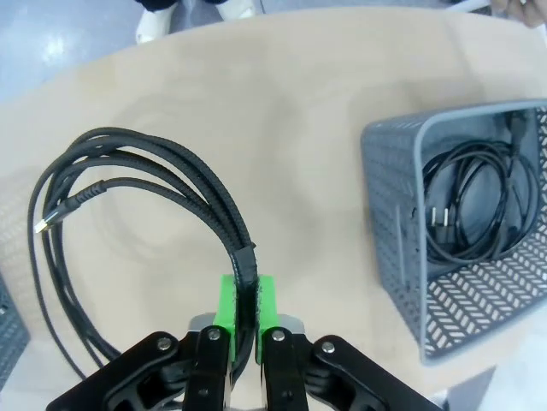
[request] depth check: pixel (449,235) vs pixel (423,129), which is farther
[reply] pixel (449,235)
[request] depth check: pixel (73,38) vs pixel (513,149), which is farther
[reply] pixel (73,38)
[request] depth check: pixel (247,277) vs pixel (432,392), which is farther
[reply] pixel (432,392)
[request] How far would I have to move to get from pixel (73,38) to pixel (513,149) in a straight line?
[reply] 143.4 centimeters
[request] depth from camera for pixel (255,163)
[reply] 29.9 centimeters
